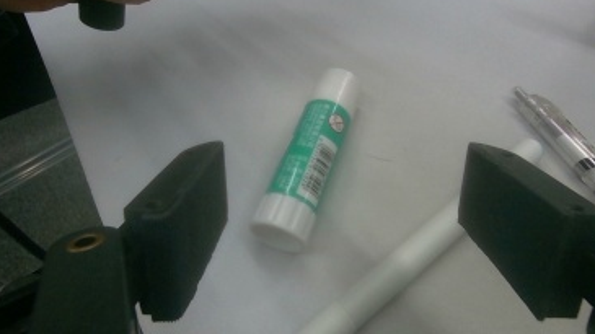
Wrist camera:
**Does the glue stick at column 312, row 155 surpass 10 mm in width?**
Yes.

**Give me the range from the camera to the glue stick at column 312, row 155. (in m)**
~0.159 m.

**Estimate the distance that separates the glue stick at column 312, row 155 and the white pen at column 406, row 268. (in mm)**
~60 mm.

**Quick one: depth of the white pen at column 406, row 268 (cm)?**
~13.5 cm.

